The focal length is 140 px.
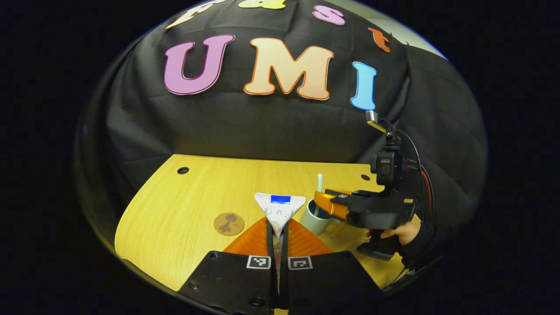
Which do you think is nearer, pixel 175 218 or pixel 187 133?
pixel 175 218

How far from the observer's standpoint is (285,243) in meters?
0.088

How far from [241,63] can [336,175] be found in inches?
25.35

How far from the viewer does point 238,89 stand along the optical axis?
1.431 ft

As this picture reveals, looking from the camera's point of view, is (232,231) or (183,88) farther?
(183,88)

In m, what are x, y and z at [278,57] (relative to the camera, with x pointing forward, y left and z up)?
(0.382, 0.007, 0.430)

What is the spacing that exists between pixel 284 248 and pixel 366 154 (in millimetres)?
865

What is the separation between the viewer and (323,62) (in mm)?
414

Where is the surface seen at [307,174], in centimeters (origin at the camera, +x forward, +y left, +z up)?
(56.8, -11.1, -6.7)

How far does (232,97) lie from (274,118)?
0.624ft

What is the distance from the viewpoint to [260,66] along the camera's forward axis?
1.303 feet

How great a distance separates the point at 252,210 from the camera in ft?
1.173

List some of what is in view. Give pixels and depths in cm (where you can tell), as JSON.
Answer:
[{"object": "toothbrush", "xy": [319, 181]}, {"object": "grey cup", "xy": [310, 216], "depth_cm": 25.8}, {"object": "white toothpaste tube", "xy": [280, 209], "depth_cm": 12.8}, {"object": "wooden table", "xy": [183, 205], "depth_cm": 32.0}, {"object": "round brown coaster", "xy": [229, 224], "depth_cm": 30.2}]

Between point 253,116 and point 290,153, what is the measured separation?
0.866 ft

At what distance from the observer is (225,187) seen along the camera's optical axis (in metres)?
0.427

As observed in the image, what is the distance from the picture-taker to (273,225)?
0.114m

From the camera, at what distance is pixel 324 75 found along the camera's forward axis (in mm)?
453

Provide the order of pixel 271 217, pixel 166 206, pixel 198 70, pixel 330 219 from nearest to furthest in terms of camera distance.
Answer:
pixel 271 217, pixel 330 219, pixel 166 206, pixel 198 70
